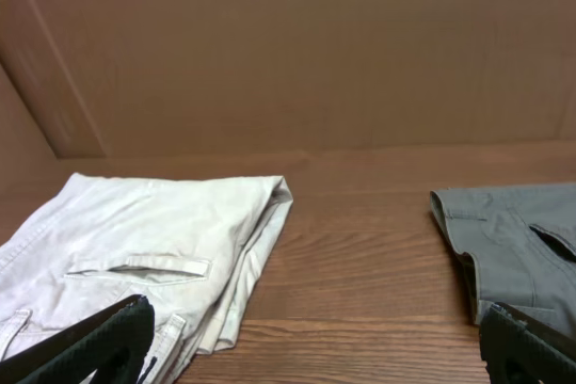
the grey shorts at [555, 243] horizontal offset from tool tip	Right: 217 millimetres.
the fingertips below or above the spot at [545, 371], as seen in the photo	Above.
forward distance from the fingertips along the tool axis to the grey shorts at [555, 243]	193 millimetres.
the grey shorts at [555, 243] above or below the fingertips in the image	Above.
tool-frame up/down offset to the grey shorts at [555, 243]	Down: 109 millimetres.
